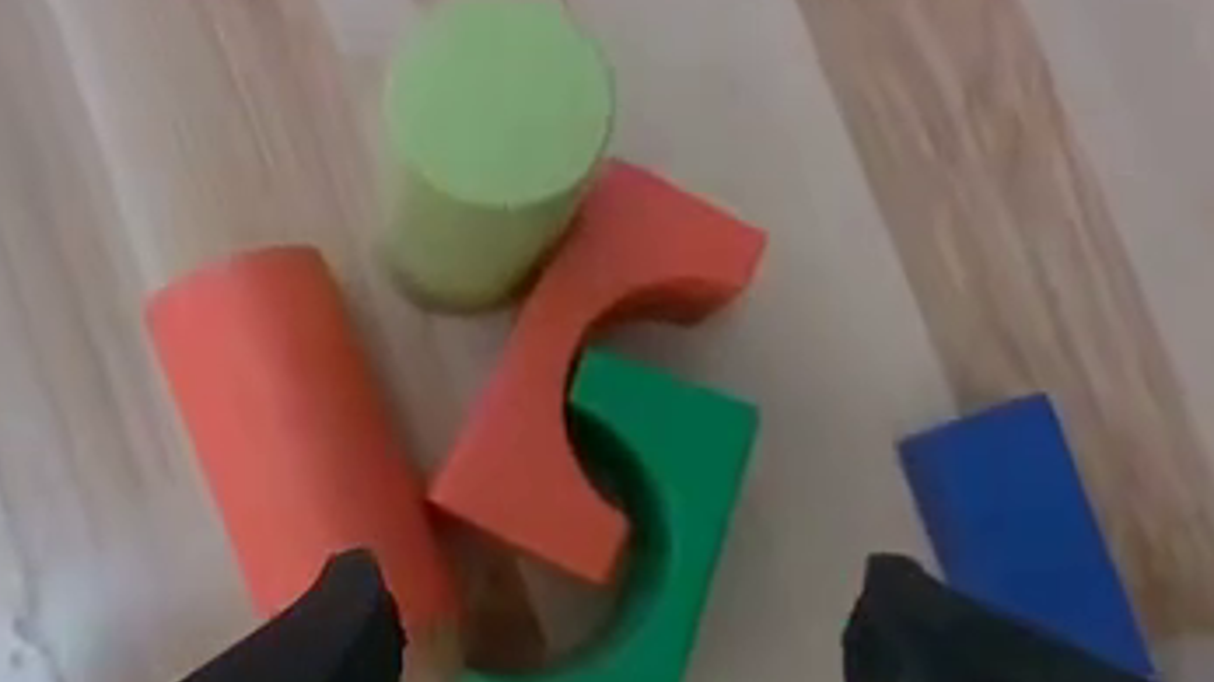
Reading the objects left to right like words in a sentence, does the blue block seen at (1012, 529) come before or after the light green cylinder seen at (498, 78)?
after

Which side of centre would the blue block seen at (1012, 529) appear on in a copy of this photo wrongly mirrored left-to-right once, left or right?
left

